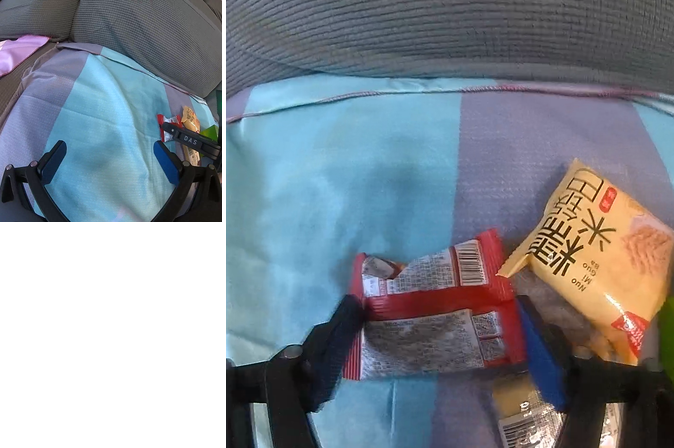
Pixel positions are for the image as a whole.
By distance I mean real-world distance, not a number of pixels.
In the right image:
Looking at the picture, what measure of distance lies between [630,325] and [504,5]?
0.659 ft

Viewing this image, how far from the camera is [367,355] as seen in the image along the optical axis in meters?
0.103

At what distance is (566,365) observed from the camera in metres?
0.065

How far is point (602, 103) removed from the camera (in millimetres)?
187

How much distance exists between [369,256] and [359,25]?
0.170 m

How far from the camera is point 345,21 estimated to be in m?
0.147

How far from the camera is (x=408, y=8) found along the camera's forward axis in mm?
141

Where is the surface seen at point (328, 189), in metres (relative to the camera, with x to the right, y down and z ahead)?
(-0.076, -0.022, 0.155)

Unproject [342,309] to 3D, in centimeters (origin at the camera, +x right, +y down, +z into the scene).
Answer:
(-4.1, 3.3, 9.4)

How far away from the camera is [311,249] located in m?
0.137

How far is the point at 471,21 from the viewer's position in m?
0.149

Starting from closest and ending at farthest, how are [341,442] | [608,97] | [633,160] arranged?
[341,442]
[633,160]
[608,97]

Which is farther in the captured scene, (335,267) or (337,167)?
(337,167)

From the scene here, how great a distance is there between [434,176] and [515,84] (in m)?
0.111

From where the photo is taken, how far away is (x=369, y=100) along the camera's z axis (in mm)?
191

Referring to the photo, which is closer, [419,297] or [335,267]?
[419,297]

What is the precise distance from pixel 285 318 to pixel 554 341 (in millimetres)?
131
